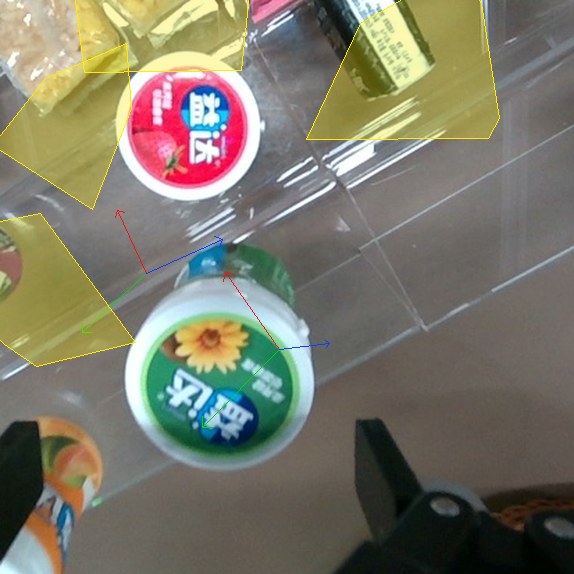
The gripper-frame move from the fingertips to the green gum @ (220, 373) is 0.005 metres right, 0.016 metres up and 0.000 metres forward.
